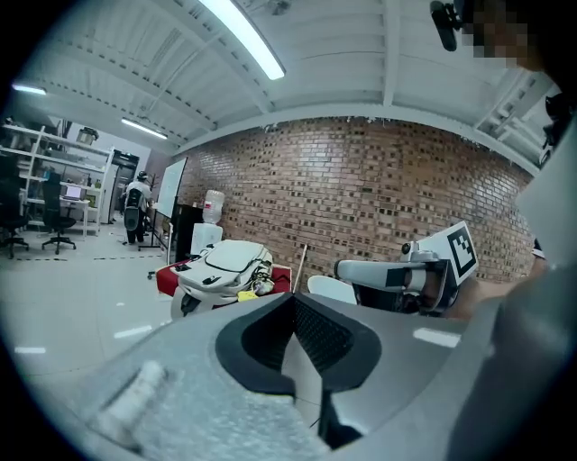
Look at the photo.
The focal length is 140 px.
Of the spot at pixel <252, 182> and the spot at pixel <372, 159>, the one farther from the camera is the spot at pixel <252, 182>.
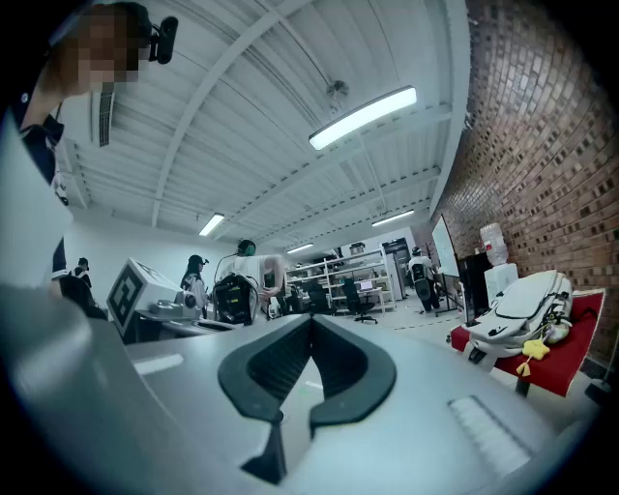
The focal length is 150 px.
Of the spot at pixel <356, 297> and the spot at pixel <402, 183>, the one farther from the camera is the spot at pixel <356, 297>.
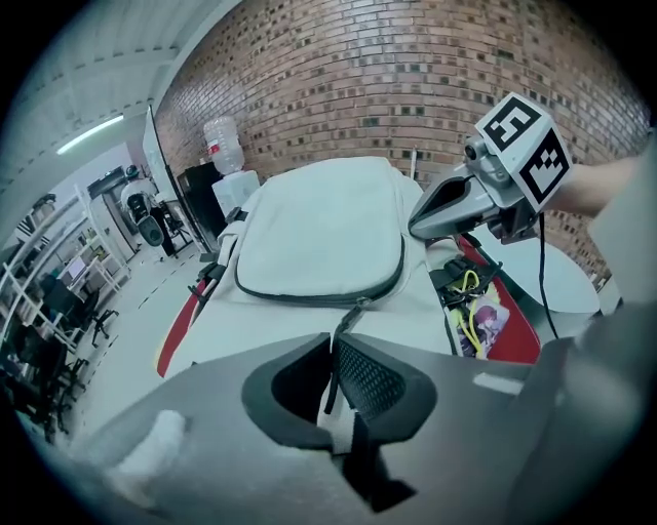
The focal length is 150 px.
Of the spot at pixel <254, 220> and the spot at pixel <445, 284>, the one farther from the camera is the spot at pixel <254, 220>.
